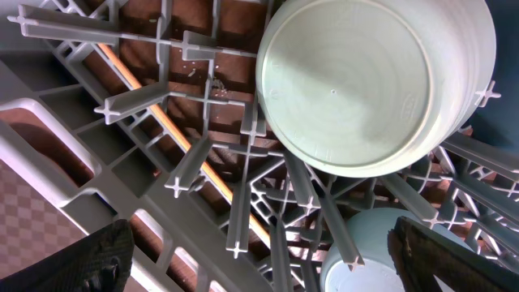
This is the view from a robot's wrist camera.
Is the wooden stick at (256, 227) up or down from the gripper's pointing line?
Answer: Down.
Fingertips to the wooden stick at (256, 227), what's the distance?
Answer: ~152mm.
